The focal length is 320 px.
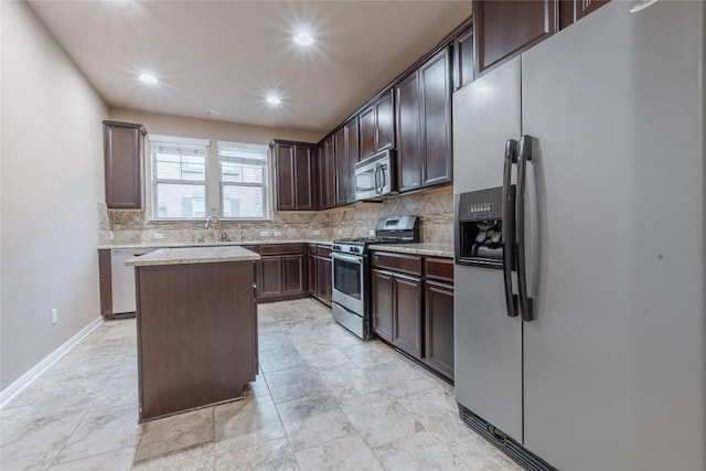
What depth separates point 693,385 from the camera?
2.95 feet

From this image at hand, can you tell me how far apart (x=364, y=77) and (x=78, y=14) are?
251cm

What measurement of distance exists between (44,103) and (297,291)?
3.38 metres

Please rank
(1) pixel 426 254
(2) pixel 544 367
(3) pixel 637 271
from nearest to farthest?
(3) pixel 637 271 < (2) pixel 544 367 < (1) pixel 426 254

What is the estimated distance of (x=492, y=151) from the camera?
1493 mm

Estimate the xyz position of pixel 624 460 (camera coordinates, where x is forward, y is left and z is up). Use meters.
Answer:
(1.05, -0.91, -0.75)

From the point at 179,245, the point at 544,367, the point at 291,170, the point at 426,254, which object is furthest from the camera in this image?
the point at 291,170

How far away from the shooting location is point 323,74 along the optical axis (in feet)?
11.3

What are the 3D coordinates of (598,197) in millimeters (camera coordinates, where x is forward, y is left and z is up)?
(1108, -859, 131)

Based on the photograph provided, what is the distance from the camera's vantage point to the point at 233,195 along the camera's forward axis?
16.8ft

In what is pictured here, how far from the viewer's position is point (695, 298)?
889 mm

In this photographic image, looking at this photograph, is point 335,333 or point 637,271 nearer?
point 637,271

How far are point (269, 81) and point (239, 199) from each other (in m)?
2.15

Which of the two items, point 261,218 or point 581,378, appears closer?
point 581,378

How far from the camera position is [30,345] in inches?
90.3

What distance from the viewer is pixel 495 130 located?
4.84ft

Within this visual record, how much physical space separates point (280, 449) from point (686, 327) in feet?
5.47

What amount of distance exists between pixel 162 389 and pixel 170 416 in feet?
0.52

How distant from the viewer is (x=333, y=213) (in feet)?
18.2

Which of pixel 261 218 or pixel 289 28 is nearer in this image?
pixel 289 28

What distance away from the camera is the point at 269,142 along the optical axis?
5.19m

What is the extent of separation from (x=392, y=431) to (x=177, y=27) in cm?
334

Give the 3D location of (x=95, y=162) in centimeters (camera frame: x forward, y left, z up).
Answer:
(372, 302, 85)
